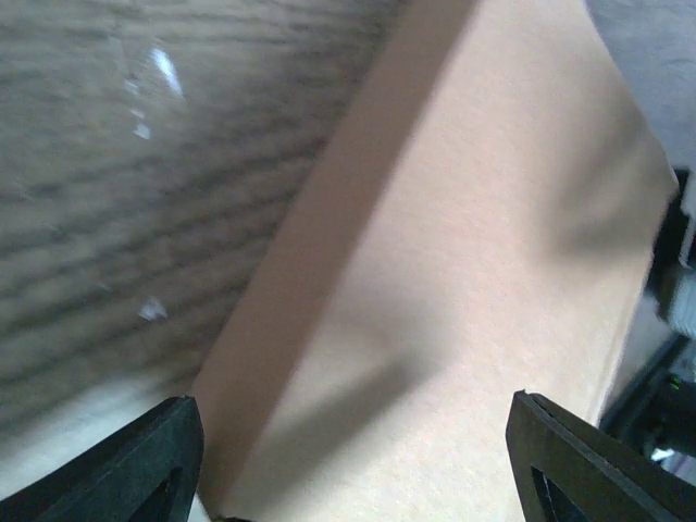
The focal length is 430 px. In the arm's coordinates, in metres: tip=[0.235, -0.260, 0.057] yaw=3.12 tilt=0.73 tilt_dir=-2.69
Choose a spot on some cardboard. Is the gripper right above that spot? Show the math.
Cardboard: pixel (455, 263)
Spot straight below the gripper: (342, 412)
Gap right in the picture ≈ 0.036 m
Gap up in the picture ≈ 0.032 m
Picture right, in the arm's axes = (cos(yaw), sin(yaw)) = (cos(3.12), sin(3.12)) = (-1.000, 0.022)
Picture up, in the arm's axes = (-sin(yaw), cos(yaw)) = (-0.022, -1.000)
Move = gap right × picture right + gap up × picture up = 0.036 × (-1.000, 0.022) + 0.032 × (-0.022, -1.000) = (-0.037, -0.031) m
New position = tip + move = (0.235, -0.260) + (-0.037, -0.031) = (0.198, -0.291) m
Distance to move = √((-0.037)² + (-0.031)²) = 0.048 m
Lined up (within 0.02 m)? 0.048 ≥ 0.02, so no
